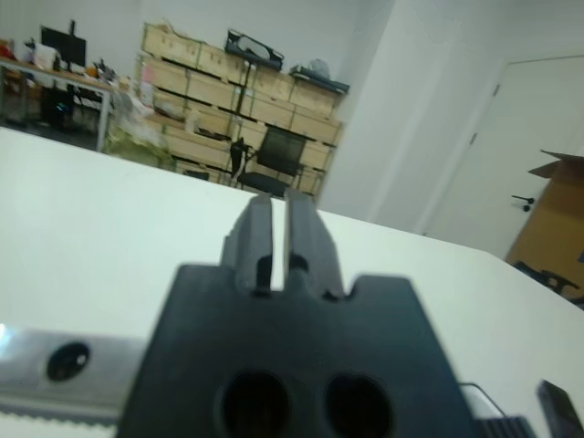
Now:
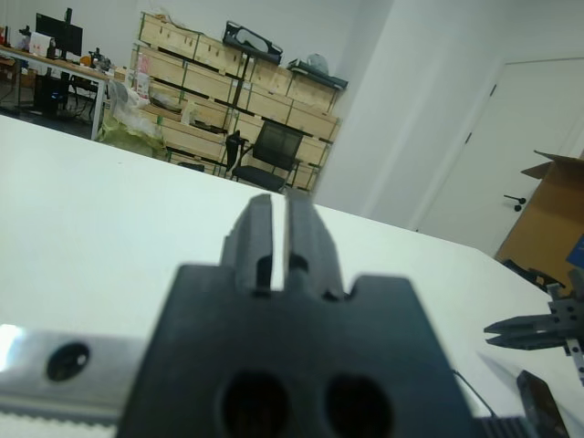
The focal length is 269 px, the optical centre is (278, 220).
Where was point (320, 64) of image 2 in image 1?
[322, 69]
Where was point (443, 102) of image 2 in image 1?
[446, 104]
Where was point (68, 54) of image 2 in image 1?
[73, 65]
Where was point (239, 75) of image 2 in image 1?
[242, 82]
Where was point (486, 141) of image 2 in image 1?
[492, 142]
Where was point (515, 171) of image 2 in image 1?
[522, 171]
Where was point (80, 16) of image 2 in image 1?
[84, 28]
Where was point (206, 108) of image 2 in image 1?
[210, 115]
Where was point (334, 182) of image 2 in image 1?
[338, 185]
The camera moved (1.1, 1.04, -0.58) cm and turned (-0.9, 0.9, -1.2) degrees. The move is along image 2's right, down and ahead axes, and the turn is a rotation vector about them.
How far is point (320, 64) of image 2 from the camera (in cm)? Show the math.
In image 1: (322, 69)
Lens distortion: small
With the camera's turn undone = (322, 69) rotated by (0.9, -0.9, 1.2) degrees = (321, 65)
Disparity in x = 321 - 320 = 1 px, too small to triangulate
Depth ≈ 338.9 cm
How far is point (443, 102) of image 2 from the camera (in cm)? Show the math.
In image 1: (446, 104)
Lens distortion: small
With the camera's turn undone = (446, 104) rotated by (0.9, -0.9, 1.2) degrees = (444, 104)
Disparity in y = 104 - 102 = 2 px, too small to triangulate
Depth ≈ 299.9 cm
